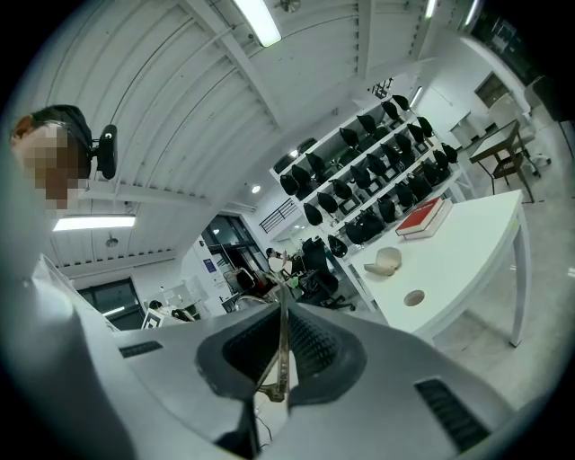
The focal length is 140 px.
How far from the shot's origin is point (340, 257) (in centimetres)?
126.0

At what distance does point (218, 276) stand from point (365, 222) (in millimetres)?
3959

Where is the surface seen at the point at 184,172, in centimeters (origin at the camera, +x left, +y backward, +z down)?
(146.2, -157.3, -88.7)

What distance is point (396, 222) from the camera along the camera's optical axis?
3.956 feet

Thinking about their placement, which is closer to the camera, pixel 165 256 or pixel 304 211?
pixel 304 211

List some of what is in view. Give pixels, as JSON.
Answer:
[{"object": "glasses", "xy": [282, 351]}]

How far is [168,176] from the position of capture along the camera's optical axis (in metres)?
1.431

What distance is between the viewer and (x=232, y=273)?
429.0 centimetres

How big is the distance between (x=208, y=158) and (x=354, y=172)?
76.34 inches

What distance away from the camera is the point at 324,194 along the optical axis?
1.250 m

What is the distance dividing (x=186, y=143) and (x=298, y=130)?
1790 mm

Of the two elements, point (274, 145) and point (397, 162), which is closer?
point (397, 162)

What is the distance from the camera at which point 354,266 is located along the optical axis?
30.24 inches

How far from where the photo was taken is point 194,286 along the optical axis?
8.549ft

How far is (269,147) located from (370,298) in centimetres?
249.9

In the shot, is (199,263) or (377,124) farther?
(199,263)

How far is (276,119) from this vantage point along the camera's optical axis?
1565 mm

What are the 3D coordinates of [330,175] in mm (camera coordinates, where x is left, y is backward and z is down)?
(-500, -1458, -674)
